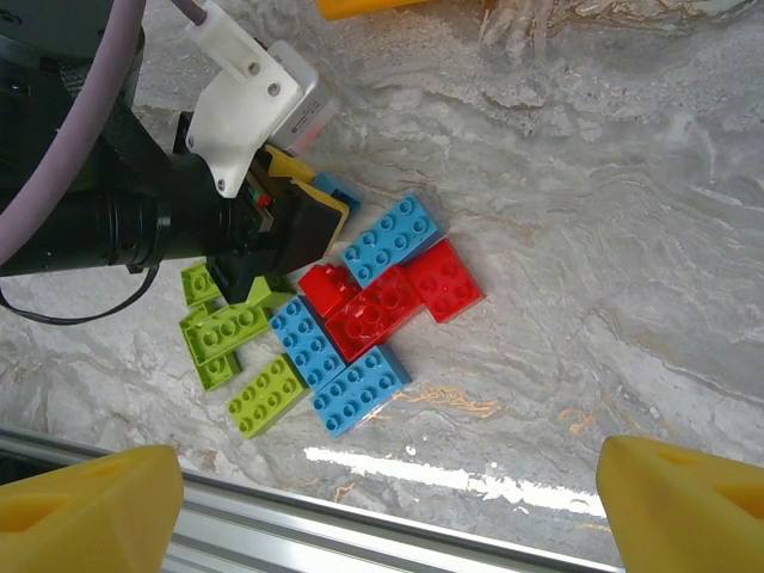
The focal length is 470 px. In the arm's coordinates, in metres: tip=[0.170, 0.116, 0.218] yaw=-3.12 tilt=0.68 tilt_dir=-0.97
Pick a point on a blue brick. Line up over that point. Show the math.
Blue brick: at (407, 232)
Spot straight below the gripper: (528, 378)
Gap right in the picture ≈ -0.066 m
Gap up in the picture ≈ 0.093 m
Picture right, in the arm's axes = (cos(yaw), sin(yaw)) = (cos(-3.12), sin(-3.12)) = (-1.000, -0.022)
Picture up, in the arm's axes = (-sin(yaw), cos(yaw)) = (0.022, -1.000)
Move = gap right × picture right + gap up × picture up = -0.066 × (-1.000, -0.022) + 0.093 × (0.022, -1.000) = (0.068, -0.092) m
New position = tip + move = (0.170, 0.116) + (0.068, -0.092) = (0.238, 0.024) m
Length of the move = √(0.068² + (-0.092)²) = 0.114 m
Lined up to begin with (within 0.02 m)? 0.114 ≥ 0.02, so no
